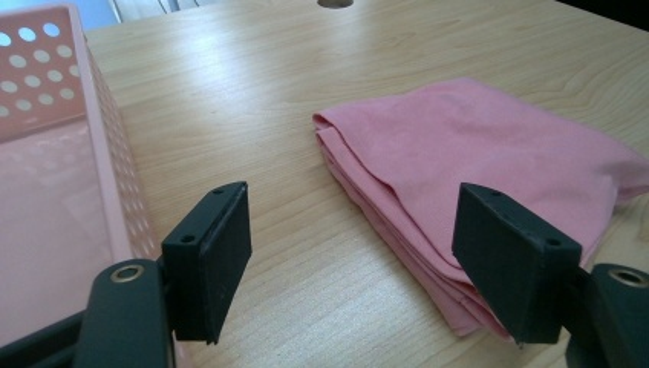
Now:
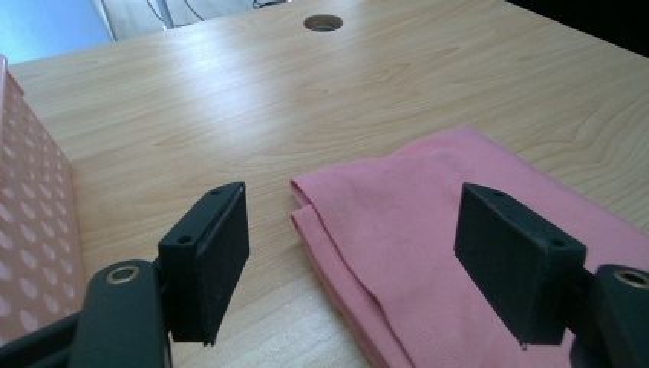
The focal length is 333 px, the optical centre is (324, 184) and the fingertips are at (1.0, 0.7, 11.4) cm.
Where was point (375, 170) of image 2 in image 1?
[387, 105]
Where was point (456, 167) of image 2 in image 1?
[457, 103]
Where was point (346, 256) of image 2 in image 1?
[364, 162]
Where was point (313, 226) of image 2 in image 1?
[335, 141]
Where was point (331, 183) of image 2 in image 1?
[349, 113]
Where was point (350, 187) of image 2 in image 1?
[365, 116]
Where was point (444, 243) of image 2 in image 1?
[446, 156]
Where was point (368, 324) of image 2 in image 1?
[382, 205]
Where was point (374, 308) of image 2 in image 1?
[389, 196]
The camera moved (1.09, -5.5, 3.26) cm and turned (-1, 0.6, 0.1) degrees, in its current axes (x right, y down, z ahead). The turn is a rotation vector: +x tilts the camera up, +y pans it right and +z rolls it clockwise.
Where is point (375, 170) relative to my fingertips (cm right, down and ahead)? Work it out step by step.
Match in image 1: (387, 105)
Lens distortion: small
Without the rotation = (387, 105) rotated by (1, -0.6, -0.1) degrees = (384, 99)
Shift in y = 99 - 170 = -71 px
Pixels from centre = 99 - 184 = -85 px
Depth = (focal length * move down - pixels from centre * move ahead) / shift = (333 * (-5.5) - (-85) * 3.26) / (-71) = (-1831.5 - (-277.1)) / (-71) = -1554.4 / (-71) = 21.9 cm
Right of the camera = (x - centre x) * depth / focal length = (375 - 324) * 21.9 / 333 = 3.4 cm
Down from the camera = (y - centre y) * depth / focal length = (170 - 184) * 21.9 / 333 = -0.9 cm
Offset = (right, down, depth) - fingertips = (3.4, -0.9, 21.9) - (1.0, 0.7, 11.4) = (2.4, -1.6, 10.5) cm
Would the fingertips close on that exact spot? no
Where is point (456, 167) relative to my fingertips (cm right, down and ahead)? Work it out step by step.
Match in image 1: (457, 103)
Lens distortion: small
Without the rotation = (457, 103) rotated by (1, -0.6, -0.1) degrees = (453, 97)
Shift in y = 97 - 167 = -70 px
Pixels from centre = 97 - 184 = -87 px
Depth = (focal length * move down - pixels from centre * move ahead) / shift = (333 * (-5.5) - (-87) * 3.26) / (-70) = (-1831.5 - (-283.62)) / (-70) = -1547.88 / (-70) = 22.1 cm
Right of the camera = (x - centre x) * depth / focal length = (456 - 324) * 22.1 / 333 = 8.8 cm
Down from the camera = (y - centre y) * depth / focal length = (167 - 184) * 22.1 / 333 = -1.1 cm
Offset = (right, down, depth) - fingertips = (8.8, -1.1, 22.1) - (1.0, 0.7, 11.4) = (7.8, -1.8, 10.7) cm
Would the fingertips close on that exact spot? no
